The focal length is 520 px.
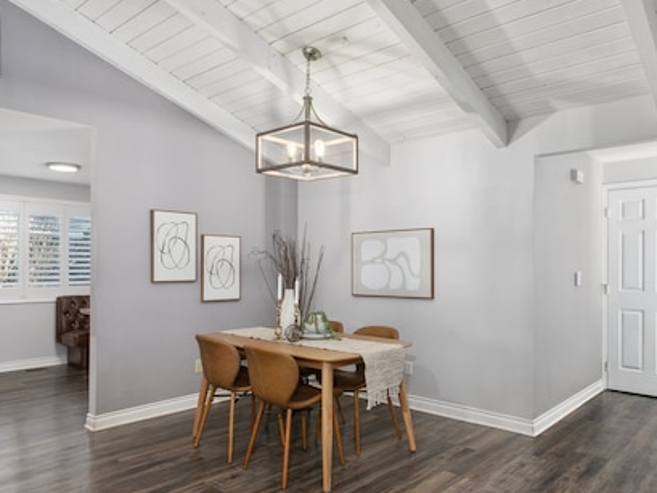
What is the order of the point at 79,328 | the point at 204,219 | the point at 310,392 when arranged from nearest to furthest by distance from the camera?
the point at 310,392 < the point at 204,219 < the point at 79,328

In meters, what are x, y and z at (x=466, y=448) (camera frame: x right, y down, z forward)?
(0.94, 1.37, 3.37)

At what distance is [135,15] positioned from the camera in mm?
3641

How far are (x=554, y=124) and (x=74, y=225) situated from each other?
19.2 feet

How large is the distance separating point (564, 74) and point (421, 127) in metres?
1.28

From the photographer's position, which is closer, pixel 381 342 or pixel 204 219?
pixel 381 342

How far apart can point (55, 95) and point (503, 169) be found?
325 centimetres

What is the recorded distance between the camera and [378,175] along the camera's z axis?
4.74 m

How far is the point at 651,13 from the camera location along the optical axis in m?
2.45

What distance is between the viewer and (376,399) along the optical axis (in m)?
3.09

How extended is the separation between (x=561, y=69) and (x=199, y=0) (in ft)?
7.19

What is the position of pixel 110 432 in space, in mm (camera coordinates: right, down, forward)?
(-1597, 1379, 3873)

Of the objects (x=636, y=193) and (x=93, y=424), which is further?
(x=636, y=193)

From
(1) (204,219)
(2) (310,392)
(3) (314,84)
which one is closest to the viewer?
(2) (310,392)

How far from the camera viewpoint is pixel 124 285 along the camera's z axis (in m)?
4.16

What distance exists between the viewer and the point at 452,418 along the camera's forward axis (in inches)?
160

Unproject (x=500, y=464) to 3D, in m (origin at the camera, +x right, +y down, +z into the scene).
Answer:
(1.07, 1.36, 3.08)

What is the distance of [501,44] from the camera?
304 cm

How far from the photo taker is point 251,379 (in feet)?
10.1

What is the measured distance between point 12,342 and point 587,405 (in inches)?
247

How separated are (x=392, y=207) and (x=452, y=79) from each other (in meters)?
1.59

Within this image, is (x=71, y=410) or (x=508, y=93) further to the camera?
(x=71, y=410)

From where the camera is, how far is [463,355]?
407 cm
